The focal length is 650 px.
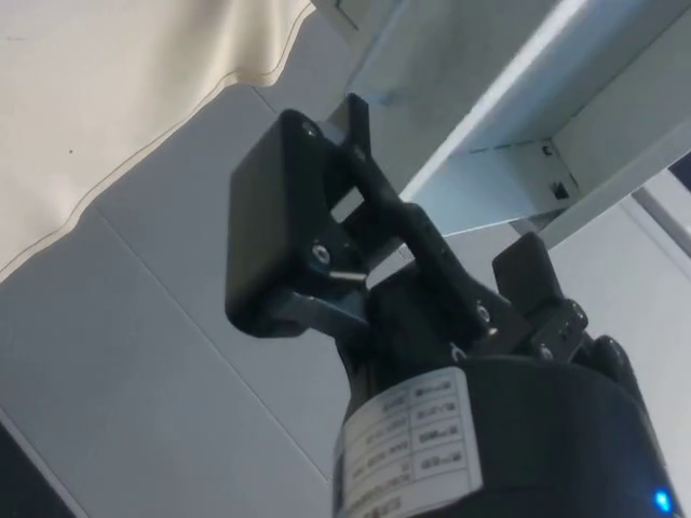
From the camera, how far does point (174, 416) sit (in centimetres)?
131.0

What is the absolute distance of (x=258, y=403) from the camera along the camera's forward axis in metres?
1.307

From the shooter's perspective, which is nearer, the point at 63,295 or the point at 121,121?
the point at 121,121

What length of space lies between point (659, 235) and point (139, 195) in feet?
3.394

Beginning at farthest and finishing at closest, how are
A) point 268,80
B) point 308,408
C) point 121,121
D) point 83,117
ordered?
point 308,408
point 268,80
point 121,121
point 83,117

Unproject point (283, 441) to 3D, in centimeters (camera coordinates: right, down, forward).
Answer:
(-12.7, 33.8, 129.9)

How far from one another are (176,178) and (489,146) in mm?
980

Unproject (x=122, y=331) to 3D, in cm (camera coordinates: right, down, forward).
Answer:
(-45.3, 12.3, 132.7)

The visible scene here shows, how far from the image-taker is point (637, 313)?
4.199 ft

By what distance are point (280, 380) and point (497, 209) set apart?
919mm

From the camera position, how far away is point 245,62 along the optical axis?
0.676m

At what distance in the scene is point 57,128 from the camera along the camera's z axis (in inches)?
22.11

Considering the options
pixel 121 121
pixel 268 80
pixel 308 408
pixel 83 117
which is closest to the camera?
pixel 83 117

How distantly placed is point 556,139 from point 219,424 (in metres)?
0.992

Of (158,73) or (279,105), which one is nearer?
(158,73)

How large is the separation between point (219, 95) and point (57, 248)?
453mm

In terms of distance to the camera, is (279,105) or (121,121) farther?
(279,105)

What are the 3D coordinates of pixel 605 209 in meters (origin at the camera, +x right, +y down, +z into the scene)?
(0.173, -0.041, 0.445)

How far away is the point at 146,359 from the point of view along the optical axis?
52.02 inches

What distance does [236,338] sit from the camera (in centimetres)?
131.9

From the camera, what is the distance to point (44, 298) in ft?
4.391

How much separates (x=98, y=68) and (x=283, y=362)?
0.856 metres

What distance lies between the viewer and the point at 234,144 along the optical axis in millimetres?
1342
